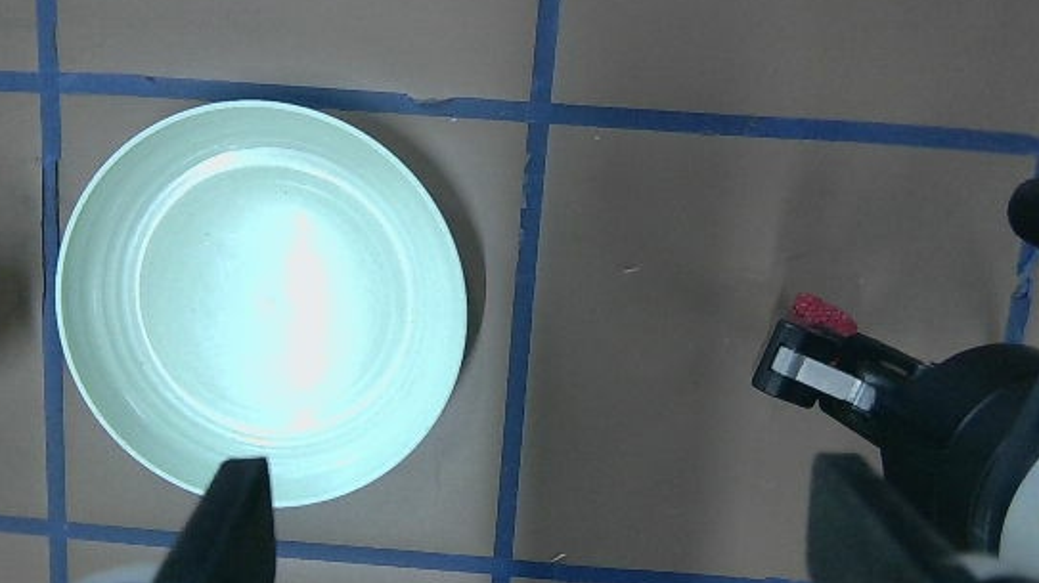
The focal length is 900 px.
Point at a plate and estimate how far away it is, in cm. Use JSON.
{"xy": [261, 301], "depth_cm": 44.1}
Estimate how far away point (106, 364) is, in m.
0.438
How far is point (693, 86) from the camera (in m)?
0.418
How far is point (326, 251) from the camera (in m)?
0.435
